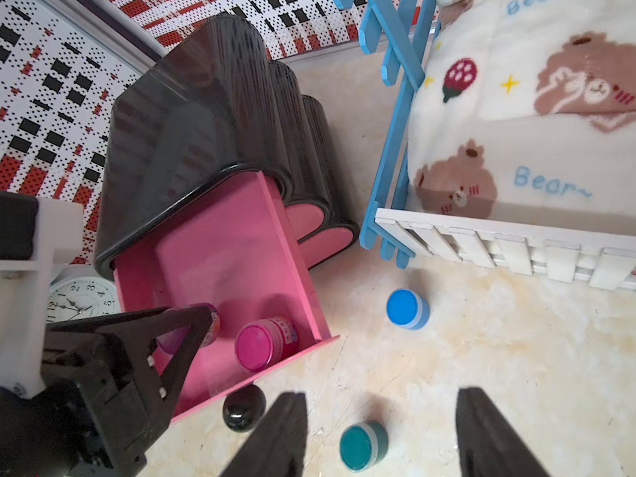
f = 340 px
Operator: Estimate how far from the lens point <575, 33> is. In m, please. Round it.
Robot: 0.22
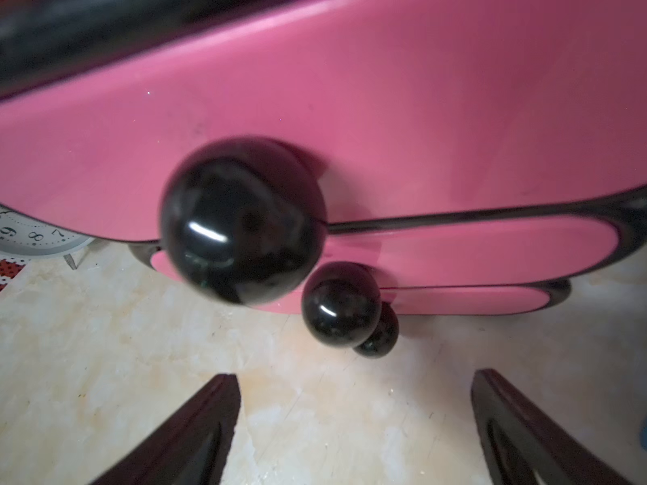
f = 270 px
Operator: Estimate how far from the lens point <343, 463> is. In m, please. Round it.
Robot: 0.16
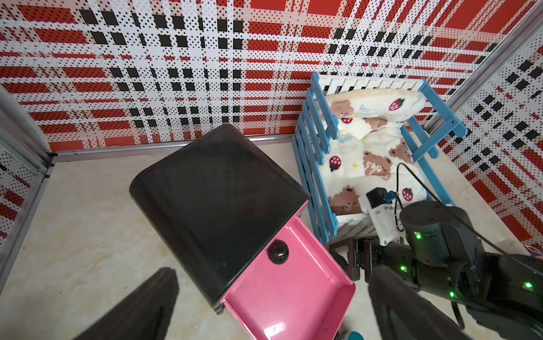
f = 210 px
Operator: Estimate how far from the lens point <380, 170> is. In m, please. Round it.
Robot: 0.48
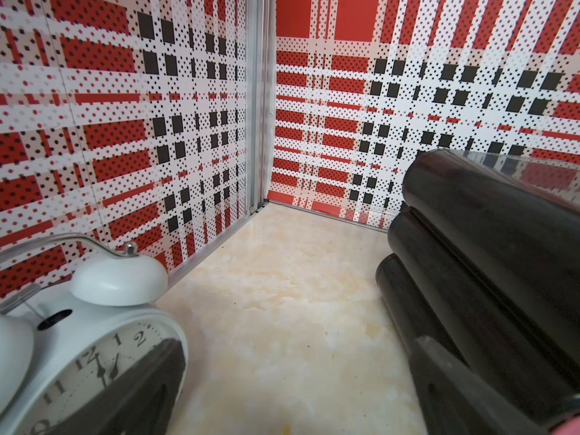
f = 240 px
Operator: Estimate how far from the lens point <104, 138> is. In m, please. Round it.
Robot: 0.26
